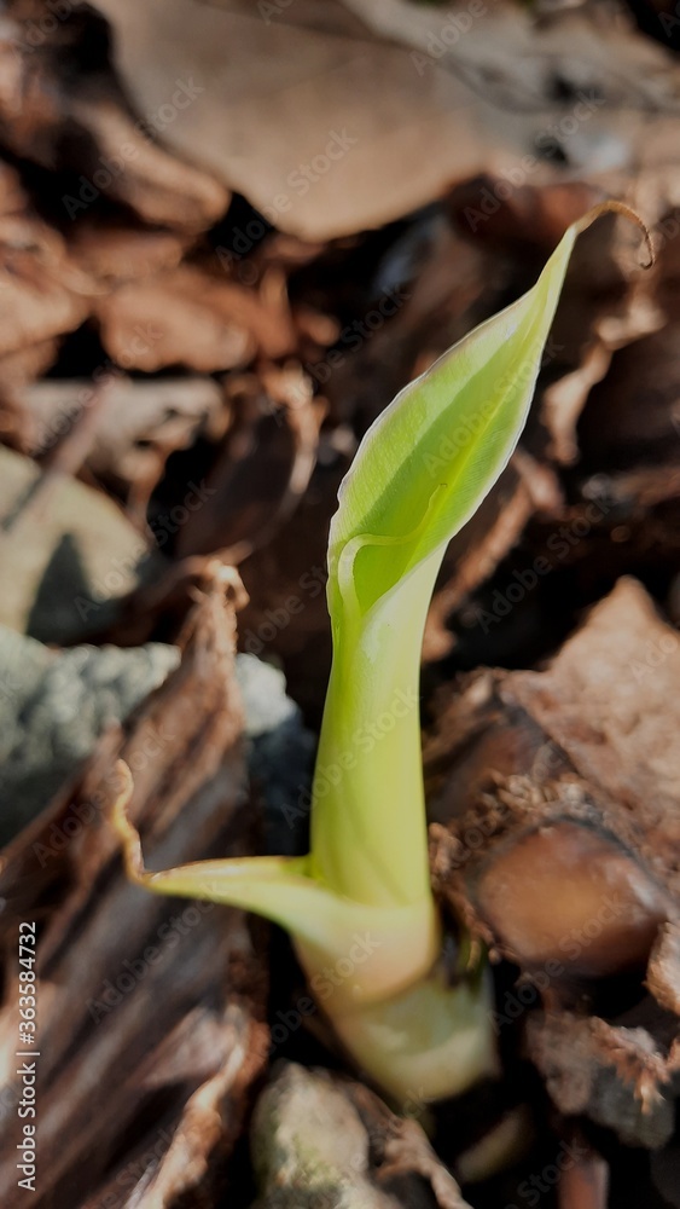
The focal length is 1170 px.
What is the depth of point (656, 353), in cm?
16.1
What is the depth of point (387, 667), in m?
0.11
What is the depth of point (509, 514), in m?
0.16
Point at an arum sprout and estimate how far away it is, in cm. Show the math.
Location: (379, 717)
Endpoints: (343, 1043), (579, 221)
Apparent size = √((579 − 343)² + (1043 − 221)²) = 855 px
Real size ≈ 8.0 cm
Depth = focal length × real size ÷ apparent size = 1170 × 8.0 ÷ 855 = 10.9 cm
